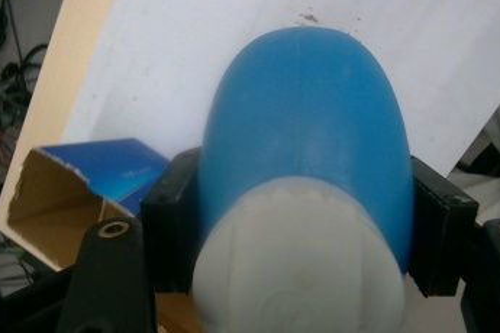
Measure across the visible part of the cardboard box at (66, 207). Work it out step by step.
Physical size ~ 14.9 cm
Endpoints: (36, 255), (110, 141)
Apparent size = sqrt((110 - 36)**2 + (255 - 141)**2) = 136 px
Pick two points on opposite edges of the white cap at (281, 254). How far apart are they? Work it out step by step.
Physical size ~ 3.7 cm
Endpoints: (200, 254), (392, 254)
Apparent size = 392 - 200 = 192 px
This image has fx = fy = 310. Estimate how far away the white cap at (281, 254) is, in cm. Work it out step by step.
Depth = focal length * physical size / apparent size = 310 * 3.7 / 192 = 6.0 cm
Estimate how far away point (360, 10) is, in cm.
36.9
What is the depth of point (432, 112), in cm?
36.8
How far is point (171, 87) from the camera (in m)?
0.438
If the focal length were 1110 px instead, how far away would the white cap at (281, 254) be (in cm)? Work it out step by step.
Depth = focal length * physical size / apparent size = 1110 * 3.7 / 192 = 21.4 cm
